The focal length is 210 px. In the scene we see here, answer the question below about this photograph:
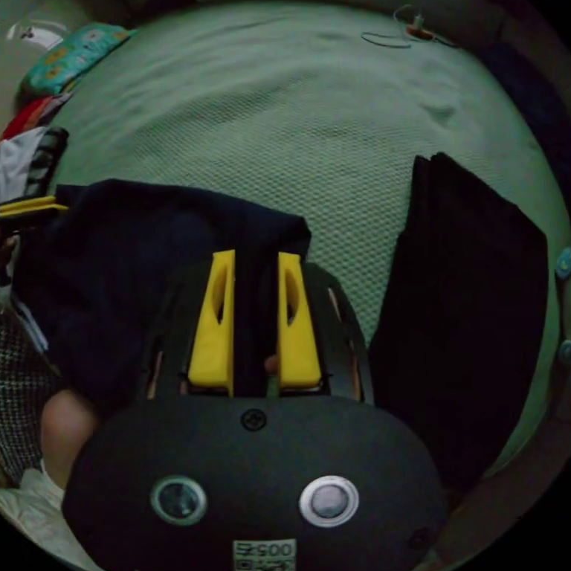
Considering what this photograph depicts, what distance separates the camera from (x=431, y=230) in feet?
0.583

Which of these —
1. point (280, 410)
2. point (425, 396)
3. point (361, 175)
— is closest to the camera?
point (280, 410)

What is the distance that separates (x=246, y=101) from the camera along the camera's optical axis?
241 millimetres

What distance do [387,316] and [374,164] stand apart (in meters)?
0.180

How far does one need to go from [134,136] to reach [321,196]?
1.108ft

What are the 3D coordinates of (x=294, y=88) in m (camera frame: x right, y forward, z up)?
(0.024, 0.243, 0.318)

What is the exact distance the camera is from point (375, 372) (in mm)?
182

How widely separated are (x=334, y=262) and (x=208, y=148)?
22.7 cm

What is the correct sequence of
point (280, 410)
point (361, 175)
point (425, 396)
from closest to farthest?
1. point (280, 410)
2. point (425, 396)
3. point (361, 175)

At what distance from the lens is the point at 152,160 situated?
236mm

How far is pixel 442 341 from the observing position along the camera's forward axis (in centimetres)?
16.7

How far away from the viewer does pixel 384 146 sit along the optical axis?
0.736ft

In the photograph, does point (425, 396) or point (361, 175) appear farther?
point (361, 175)

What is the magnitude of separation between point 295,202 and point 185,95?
0.309 meters

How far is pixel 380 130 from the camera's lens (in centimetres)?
22.9

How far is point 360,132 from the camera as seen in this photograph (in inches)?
9.01

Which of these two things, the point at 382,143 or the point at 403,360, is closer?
the point at 403,360

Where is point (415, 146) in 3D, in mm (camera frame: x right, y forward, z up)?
(194, 225, 191)

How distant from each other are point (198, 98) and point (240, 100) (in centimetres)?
8.1

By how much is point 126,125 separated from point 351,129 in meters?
0.402

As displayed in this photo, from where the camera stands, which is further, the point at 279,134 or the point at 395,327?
the point at 279,134

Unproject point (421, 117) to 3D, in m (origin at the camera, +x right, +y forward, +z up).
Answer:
(0.243, 0.237, 0.270)

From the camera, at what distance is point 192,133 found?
23.8 centimetres
